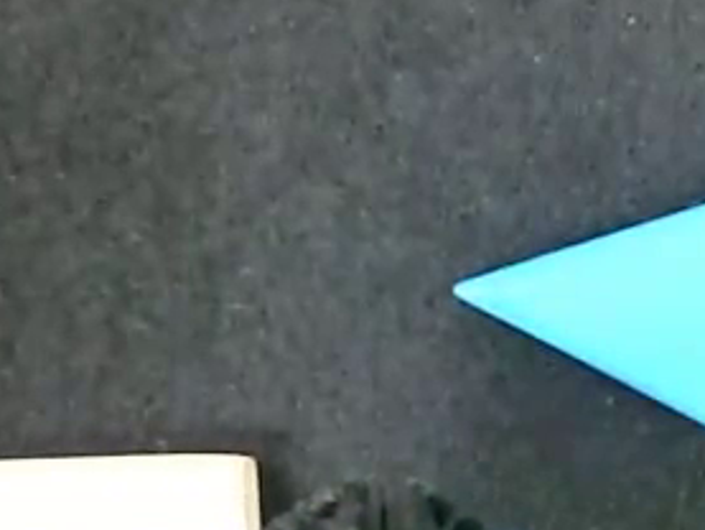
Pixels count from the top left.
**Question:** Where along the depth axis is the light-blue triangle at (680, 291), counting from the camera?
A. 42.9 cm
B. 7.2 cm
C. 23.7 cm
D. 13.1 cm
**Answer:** D. 13.1 cm

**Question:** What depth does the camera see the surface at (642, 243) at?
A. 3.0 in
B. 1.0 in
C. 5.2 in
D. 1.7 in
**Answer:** C. 5.2 in

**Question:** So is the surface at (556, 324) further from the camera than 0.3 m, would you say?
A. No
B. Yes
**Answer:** A. No

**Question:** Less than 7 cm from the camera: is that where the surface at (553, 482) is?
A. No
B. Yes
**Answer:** A. No

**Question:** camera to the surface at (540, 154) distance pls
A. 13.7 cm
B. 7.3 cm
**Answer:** A. 13.7 cm

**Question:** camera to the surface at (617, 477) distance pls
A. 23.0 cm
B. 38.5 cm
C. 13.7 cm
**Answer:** C. 13.7 cm

